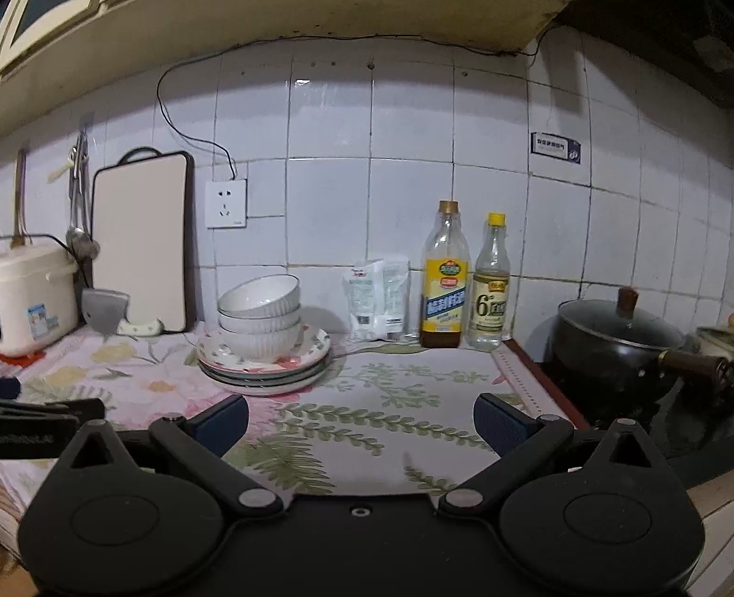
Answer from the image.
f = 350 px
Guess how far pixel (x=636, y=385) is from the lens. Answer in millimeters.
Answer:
384
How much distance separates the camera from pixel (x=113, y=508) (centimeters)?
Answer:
4.1
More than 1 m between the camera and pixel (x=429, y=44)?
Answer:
Nope
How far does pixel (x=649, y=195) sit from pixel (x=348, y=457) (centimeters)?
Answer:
82.3
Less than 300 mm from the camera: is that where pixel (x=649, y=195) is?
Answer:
Nope
